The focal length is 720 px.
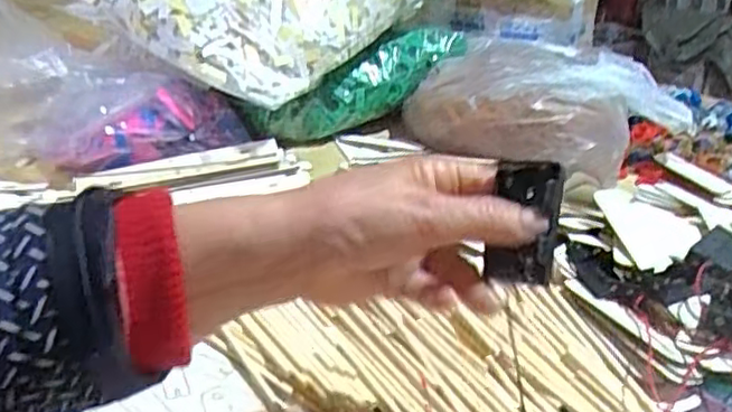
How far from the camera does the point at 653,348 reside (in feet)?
1.465

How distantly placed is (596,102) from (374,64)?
0.260 m

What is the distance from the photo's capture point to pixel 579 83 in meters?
0.772

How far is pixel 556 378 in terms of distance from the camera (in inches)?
18.01

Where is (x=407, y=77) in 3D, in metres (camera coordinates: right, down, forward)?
(0.050, -0.154, 0.866)

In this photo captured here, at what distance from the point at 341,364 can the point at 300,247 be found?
17.6 cm

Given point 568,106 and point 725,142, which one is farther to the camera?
point 725,142

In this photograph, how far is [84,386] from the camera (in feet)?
1.021

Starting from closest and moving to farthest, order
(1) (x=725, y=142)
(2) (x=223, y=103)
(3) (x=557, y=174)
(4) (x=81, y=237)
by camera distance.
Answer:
1. (4) (x=81, y=237)
2. (3) (x=557, y=174)
3. (2) (x=223, y=103)
4. (1) (x=725, y=142)

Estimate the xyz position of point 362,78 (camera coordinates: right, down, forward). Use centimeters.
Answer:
(-0.5, -14.9, 84.5)

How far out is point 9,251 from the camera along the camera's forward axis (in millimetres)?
297

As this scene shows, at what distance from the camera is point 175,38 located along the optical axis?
2.330ft

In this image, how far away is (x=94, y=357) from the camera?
29.9 cm

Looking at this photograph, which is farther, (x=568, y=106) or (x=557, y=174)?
(x=568, y=106)

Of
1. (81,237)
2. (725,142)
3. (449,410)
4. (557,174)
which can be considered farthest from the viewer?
(725,142)

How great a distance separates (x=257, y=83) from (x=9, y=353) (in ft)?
1.491

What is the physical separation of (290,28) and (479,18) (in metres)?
0.368

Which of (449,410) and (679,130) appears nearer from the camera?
(449,410)

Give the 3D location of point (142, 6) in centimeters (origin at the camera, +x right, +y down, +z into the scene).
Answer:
(-22.4, -20.1, 72.4)

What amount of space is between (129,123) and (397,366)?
0.365m

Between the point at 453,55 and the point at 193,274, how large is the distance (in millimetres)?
632

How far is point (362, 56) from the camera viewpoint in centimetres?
83.5

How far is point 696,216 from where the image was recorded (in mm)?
611
